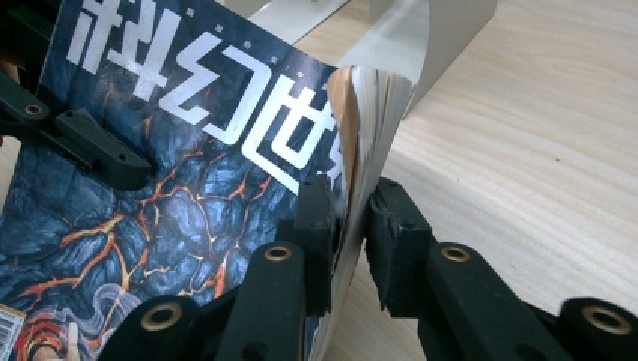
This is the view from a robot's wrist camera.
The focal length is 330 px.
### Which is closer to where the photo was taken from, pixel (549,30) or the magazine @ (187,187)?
The magazine @ (187,187)

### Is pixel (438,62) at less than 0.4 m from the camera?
Yes

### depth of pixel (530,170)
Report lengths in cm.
19.9 cm

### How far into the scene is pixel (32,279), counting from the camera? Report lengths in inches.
6.9 in

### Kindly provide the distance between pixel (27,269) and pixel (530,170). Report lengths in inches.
11.5 in

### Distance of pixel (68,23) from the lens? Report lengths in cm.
14.7 cm

